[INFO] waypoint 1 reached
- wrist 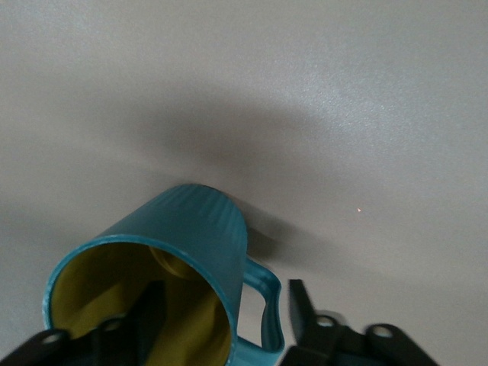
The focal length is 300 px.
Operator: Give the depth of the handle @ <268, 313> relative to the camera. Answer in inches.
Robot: 7.0
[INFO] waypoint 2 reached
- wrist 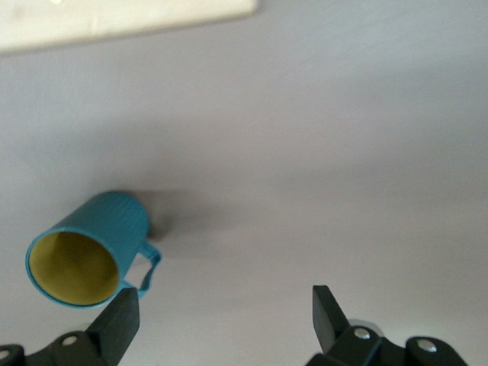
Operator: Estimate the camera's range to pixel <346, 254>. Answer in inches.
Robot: 14.4
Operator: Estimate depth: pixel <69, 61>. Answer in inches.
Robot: 11.2
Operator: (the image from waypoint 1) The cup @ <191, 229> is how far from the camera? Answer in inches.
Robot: 5.3
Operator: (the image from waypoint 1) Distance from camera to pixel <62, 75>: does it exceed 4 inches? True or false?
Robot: true
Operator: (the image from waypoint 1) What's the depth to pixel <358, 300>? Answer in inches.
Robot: 8.2
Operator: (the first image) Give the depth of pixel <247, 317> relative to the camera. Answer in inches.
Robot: 8.8
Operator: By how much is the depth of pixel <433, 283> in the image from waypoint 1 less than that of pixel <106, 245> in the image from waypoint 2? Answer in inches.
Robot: 1.7
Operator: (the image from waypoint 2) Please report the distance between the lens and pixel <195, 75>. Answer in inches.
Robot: 11.6
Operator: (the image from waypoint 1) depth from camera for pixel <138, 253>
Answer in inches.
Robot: 7.6
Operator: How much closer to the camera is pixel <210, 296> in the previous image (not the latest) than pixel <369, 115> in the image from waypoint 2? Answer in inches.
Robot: 4.7
